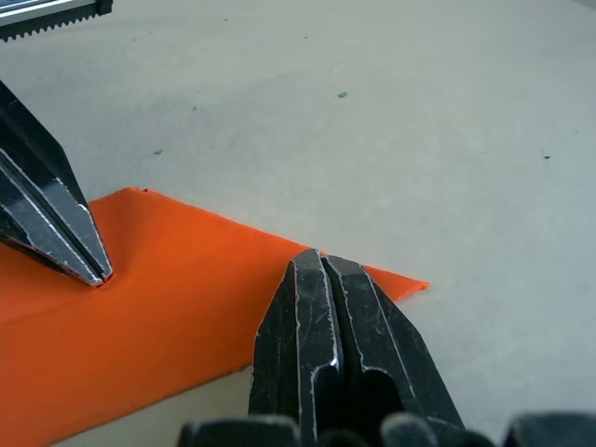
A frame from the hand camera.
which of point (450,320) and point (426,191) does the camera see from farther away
point (426,191)
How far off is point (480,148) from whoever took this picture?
around 140 mm
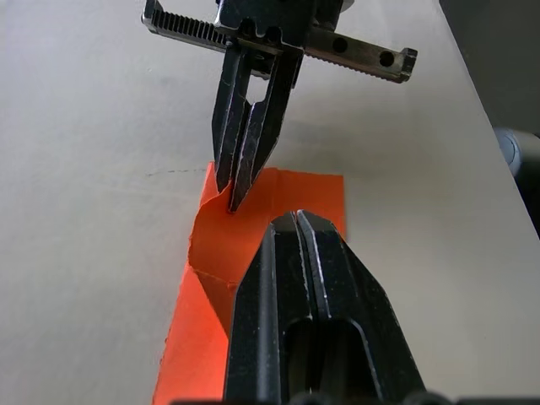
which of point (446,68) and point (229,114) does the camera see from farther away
point (446,68)
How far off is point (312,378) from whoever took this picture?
around 63 mm
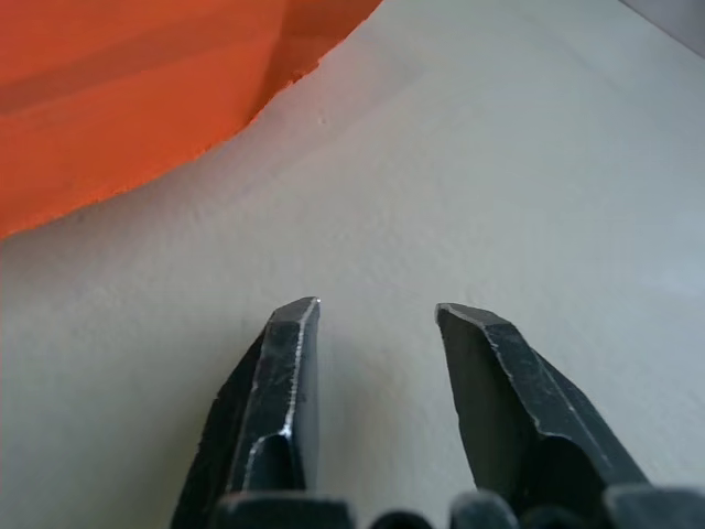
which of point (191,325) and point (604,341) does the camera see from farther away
point (604,341)
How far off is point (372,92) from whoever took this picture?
around 173 mm
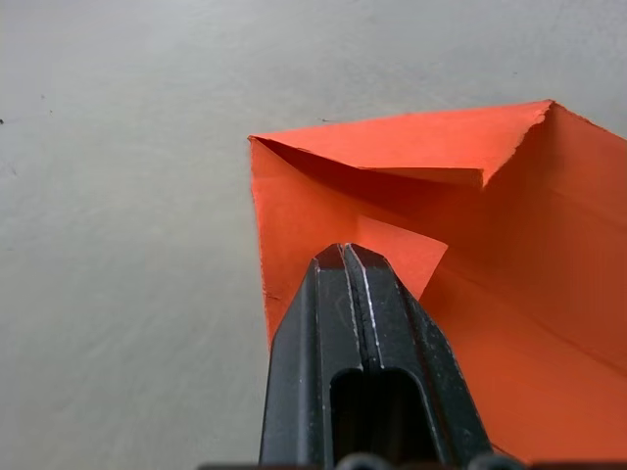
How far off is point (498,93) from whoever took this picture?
around 143 mm
